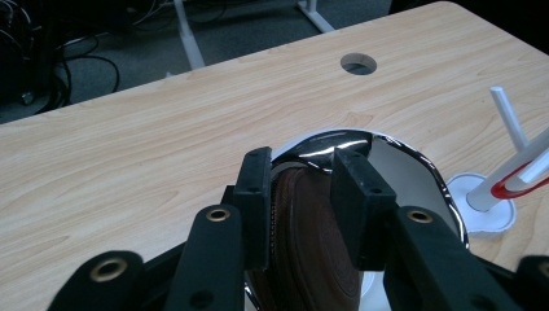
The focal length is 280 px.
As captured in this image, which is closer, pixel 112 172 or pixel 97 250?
pixel 97 250

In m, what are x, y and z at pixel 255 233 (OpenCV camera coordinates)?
(-0.005, 0.022, 0.078)

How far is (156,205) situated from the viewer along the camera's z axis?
0.857 feet

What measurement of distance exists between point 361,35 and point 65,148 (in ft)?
1.372

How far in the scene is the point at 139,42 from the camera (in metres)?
1.583

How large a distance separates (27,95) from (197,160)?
1.474 m

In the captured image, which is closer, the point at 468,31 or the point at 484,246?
the point at 484,246

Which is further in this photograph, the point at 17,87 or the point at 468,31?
the point at 17,87

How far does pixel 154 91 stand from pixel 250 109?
12.7 cm

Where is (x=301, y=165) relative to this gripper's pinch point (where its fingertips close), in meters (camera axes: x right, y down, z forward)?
(0.003, -0.002, 0.028)

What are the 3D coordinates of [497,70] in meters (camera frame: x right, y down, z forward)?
(0.304, -0.114, 0.376)

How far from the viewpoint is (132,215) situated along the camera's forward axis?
25.6cm

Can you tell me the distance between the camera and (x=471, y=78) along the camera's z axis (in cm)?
36.7

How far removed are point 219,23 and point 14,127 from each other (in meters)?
1.562

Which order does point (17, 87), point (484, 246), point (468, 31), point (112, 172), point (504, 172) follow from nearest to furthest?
point (504, 172), point (484, 246), point (112, 172), point (468, 31), point (17, 87)

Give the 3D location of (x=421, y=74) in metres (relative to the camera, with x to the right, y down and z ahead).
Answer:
(0.197, -0.107, 0.371)

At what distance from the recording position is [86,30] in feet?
5.245

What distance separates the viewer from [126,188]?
10.70 inches

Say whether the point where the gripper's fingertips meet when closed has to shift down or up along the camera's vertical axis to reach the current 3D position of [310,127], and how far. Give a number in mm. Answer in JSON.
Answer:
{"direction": "up", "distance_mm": 38}

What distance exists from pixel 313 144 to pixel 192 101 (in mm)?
232

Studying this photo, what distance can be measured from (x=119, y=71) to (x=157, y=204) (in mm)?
1433

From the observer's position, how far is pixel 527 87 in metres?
0.355

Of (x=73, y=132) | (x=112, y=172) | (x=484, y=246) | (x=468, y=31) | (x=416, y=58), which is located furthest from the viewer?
(x=468, y=31)

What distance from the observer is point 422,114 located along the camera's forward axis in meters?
0.329

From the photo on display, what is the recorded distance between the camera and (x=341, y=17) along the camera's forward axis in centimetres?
175.3

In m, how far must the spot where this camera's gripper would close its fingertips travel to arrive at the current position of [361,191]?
0.038

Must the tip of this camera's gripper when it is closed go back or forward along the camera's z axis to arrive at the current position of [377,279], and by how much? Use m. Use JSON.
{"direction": "forward", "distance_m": 0.097}
